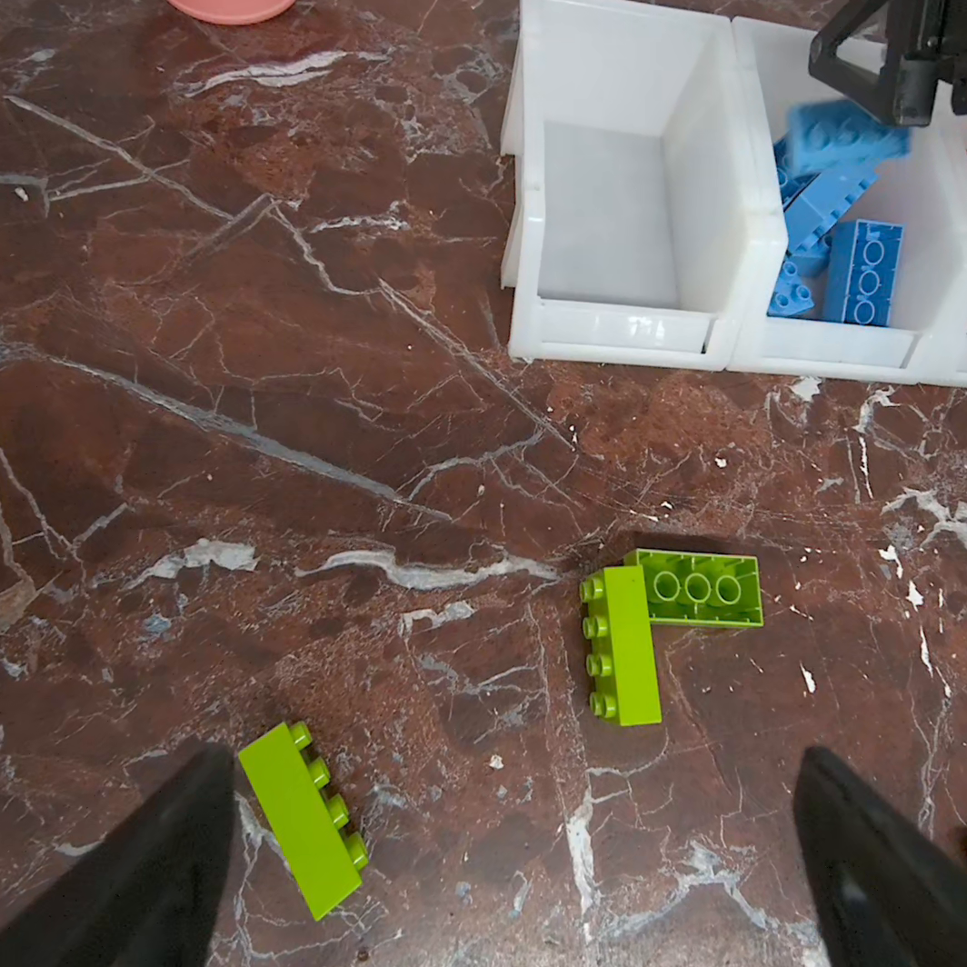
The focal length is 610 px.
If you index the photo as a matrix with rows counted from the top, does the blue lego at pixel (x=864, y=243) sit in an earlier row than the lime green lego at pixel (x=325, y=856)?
yes
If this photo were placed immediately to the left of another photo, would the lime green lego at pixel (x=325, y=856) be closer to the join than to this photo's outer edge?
no
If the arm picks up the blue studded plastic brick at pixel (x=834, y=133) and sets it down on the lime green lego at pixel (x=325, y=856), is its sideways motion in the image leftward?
yes
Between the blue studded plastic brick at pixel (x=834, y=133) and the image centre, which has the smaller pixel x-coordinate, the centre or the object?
the centre
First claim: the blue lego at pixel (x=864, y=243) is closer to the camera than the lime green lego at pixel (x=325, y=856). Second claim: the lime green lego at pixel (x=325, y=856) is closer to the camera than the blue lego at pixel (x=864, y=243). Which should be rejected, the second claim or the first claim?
the first claim
